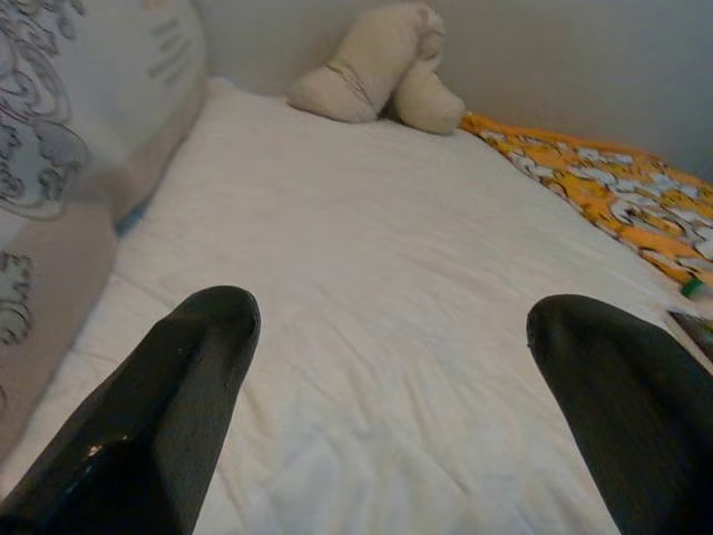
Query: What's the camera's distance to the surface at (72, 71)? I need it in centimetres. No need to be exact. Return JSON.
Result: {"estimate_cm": 38}
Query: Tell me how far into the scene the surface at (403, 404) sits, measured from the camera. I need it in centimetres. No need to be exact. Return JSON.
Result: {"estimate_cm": 38}
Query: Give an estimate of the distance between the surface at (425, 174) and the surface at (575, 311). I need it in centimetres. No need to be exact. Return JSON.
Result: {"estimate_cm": 87}
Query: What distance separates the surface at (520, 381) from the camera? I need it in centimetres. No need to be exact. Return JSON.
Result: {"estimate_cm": 44}
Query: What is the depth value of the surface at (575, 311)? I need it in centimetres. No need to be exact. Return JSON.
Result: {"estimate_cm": 9}
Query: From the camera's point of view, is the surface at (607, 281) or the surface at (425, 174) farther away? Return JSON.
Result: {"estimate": "surface at (425, 174)"}
